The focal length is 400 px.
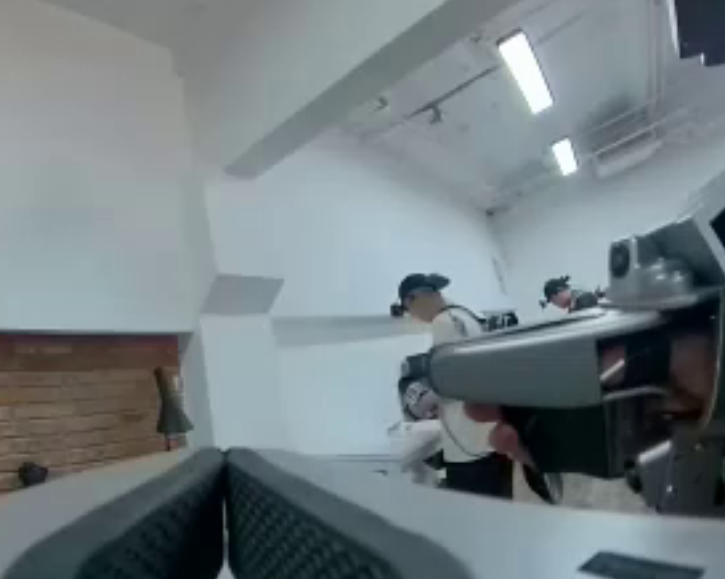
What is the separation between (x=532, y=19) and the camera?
278.6cm

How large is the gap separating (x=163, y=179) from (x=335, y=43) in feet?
3.21

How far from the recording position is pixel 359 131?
11.362 ft

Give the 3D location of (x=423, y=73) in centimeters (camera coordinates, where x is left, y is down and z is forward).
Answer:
(-55.3, -164.2, 295.7)

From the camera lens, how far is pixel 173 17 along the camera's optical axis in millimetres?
1722

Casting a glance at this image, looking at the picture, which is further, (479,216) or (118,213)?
(479,216)

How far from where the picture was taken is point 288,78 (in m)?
1.53

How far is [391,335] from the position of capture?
341.6 cm

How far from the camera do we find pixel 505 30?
9.084 ft

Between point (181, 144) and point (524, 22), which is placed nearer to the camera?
point (181, 144)

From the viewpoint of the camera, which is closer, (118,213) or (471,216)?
(118,213)

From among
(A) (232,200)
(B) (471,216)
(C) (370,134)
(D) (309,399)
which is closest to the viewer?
(A) (232,200)

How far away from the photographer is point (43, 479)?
3.177 ft

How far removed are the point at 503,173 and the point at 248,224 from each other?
4.42m

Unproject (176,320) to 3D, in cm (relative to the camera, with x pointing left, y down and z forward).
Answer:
(75.6, 14.1, 153.5)

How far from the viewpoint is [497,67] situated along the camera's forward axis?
124.66 inches

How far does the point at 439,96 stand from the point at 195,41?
7.128 ft

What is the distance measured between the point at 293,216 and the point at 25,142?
5.153 feet

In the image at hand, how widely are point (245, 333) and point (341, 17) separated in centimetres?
141.5

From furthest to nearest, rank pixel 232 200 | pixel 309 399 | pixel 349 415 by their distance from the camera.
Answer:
pixel 349 415 → pixel 309 399 → pixel 232 200

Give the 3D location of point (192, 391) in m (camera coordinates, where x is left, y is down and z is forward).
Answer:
(0.701, 0.458, 1.591)

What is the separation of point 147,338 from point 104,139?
92.0cm

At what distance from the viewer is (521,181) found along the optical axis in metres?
5.69
